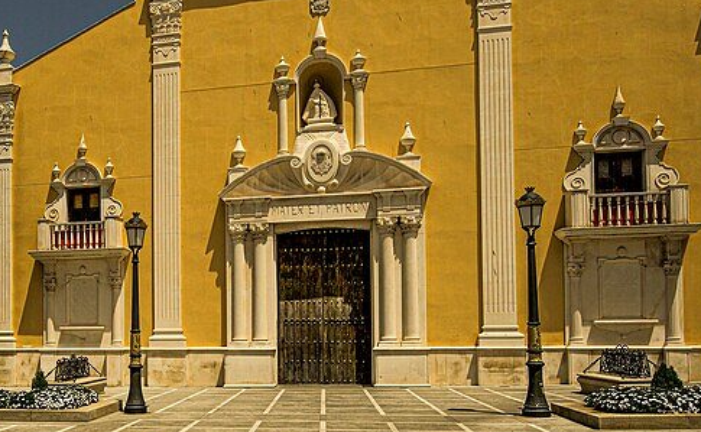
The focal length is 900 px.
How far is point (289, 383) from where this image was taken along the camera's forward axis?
23786mm

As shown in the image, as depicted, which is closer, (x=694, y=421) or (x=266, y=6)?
(x=694, y=421)

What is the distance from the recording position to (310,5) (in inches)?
966

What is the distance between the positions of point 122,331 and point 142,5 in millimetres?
9424

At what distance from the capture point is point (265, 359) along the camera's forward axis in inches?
924

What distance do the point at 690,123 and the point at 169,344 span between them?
14.2 meters

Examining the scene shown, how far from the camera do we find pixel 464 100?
23.7 m

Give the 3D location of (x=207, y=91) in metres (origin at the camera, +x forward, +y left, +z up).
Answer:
(24.92, 4.05, 3.51)

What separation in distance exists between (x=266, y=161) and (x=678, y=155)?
1011cm

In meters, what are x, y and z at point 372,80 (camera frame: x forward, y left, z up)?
(24.15, -0.54, 3.66)

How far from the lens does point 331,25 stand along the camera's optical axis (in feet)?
80.2

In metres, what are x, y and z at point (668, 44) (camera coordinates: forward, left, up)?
(22.81, -7.67, 4.24)

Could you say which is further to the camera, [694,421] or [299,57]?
[299,57]

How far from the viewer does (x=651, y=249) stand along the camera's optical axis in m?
22.6

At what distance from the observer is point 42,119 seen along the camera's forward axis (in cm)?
2564

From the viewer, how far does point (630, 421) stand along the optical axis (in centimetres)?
1457

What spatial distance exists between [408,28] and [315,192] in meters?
5.07

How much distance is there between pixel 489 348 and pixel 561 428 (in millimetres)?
7968

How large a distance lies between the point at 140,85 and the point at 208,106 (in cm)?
221

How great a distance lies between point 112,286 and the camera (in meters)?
24.7
